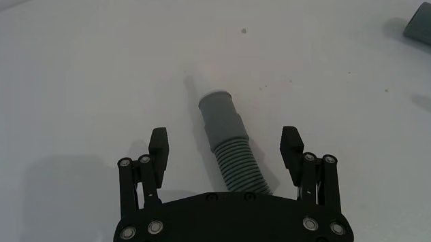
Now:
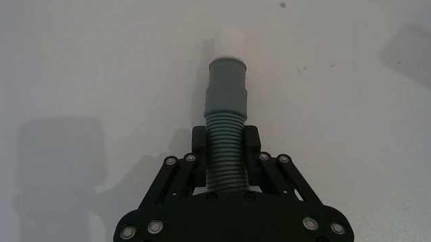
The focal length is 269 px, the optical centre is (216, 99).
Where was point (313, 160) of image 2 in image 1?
[277, 168]
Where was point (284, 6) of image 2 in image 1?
[245, 32]
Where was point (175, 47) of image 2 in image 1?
[150, 78]
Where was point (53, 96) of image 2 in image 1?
[41, 133]
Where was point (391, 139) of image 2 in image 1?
[346, 142]
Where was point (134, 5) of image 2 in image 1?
[112, 44]
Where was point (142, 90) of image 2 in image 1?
[122, 120]
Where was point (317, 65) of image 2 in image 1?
[277, 82]
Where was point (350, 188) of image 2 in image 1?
hidden
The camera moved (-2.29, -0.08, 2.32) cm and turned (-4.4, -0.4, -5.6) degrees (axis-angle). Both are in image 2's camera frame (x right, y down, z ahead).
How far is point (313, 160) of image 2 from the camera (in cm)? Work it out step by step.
Same point in image 1: (277, 168)
Lens distortion: small
With the camera's turn undone = (277, 168) rotated by (4.4, 0.4, 5.6) degrees = (272, 152)
Shift in x = 272 - 313 = -41 px
Pixels from centre = 272 - 216 = 56 px
Depth = (focal length * move right - pixels from centre * move ahead) / shift = (269 * (-2.29) - 56 * 2.32) / (-41) = (-616.01 - 129.92) / (-41) = -745.93 / (-41) = 18.2 cm
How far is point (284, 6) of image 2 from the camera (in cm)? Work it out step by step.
Same point in image 1: (245, 32)
Lens distortion: small
With the camera's turn undone = (245, 32) rotated by (4.4, 0.4, 5.6) degrees = (255, 13)
Shift in x = 255 - 284 = -29 px
Pixels from centre = 255 - 216 = 39 px
Depth = (focal length * move right - pixels from centre * move ahead) / shift = (269 * (-2.29) - 39 * 2.32) / (-29) = (-616.01 - 90.48) / (-29) = -706.49 / (-29) = 24.4 cm
